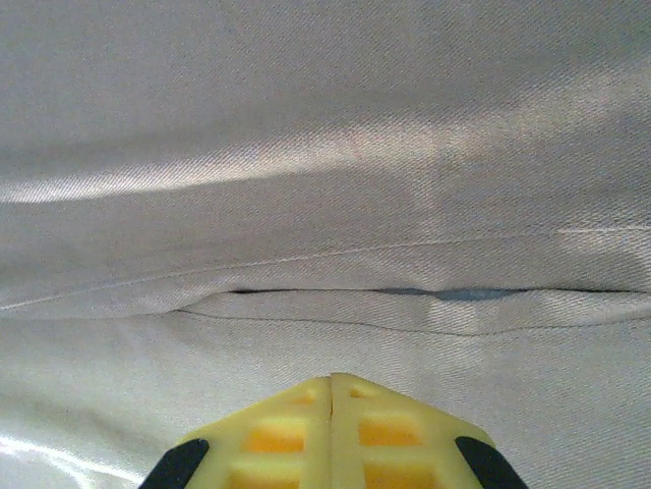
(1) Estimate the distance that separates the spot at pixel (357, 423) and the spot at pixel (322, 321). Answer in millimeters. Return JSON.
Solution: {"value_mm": 121}
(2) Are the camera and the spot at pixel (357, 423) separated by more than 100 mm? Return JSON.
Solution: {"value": false}
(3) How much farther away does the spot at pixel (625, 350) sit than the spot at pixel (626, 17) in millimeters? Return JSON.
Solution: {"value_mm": 24}
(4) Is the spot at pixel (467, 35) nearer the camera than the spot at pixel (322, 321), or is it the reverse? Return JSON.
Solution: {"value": "spot at pixel (467, 35)"}
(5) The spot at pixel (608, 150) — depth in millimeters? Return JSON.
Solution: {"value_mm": 141}
